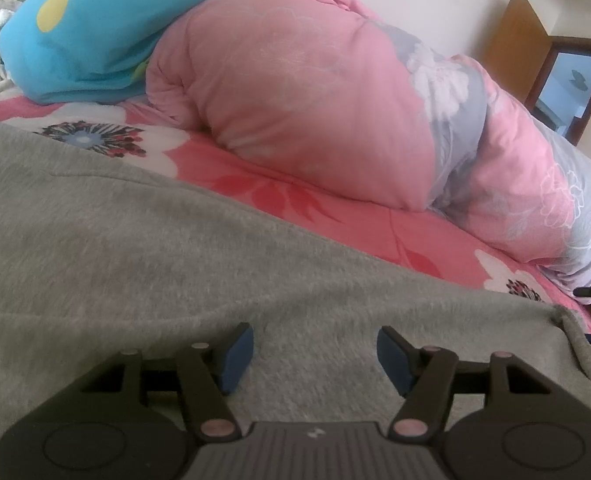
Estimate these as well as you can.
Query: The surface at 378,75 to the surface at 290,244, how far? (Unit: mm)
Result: 248 mm
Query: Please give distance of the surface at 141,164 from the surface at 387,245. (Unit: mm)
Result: 263 mm
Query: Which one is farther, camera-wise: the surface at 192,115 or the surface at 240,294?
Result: the surface at 192,115
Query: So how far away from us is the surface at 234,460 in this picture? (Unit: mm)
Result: 49 mm
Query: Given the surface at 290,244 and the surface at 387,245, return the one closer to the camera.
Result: the surface at 290,244
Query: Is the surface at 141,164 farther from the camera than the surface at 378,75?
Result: no
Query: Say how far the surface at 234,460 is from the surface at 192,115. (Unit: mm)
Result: 389 mm
